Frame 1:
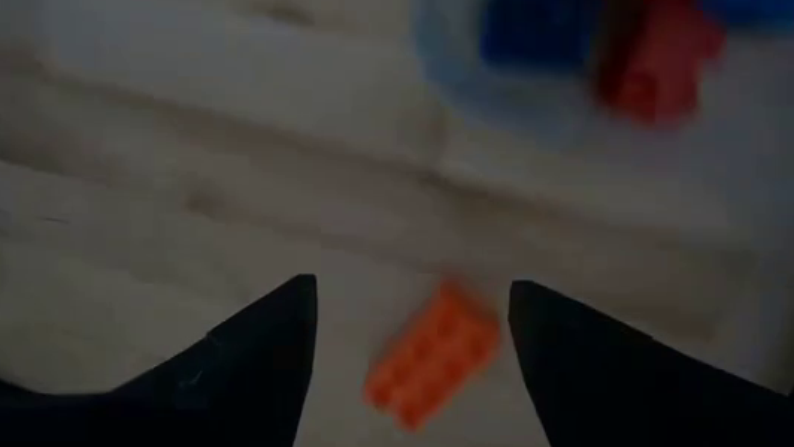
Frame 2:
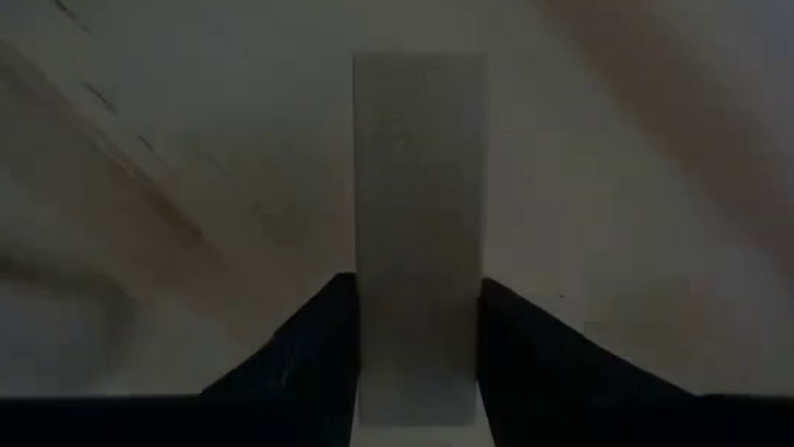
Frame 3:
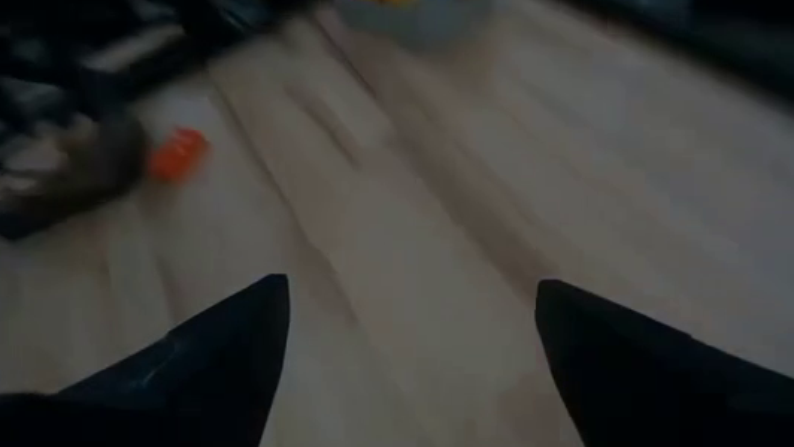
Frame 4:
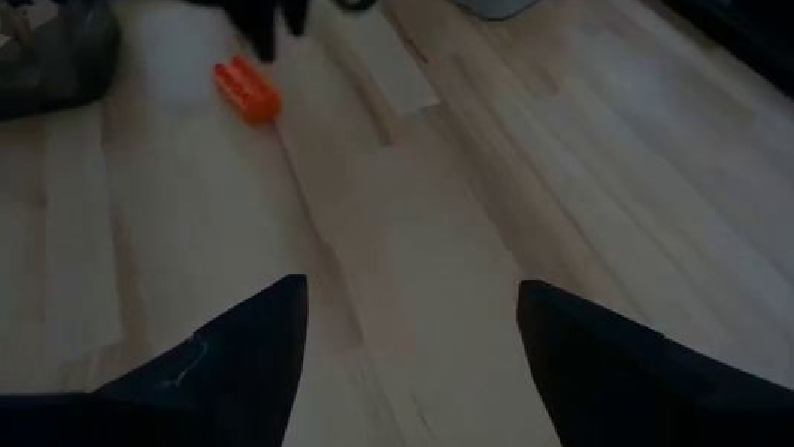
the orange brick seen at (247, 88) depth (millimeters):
397
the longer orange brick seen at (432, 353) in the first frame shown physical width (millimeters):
34
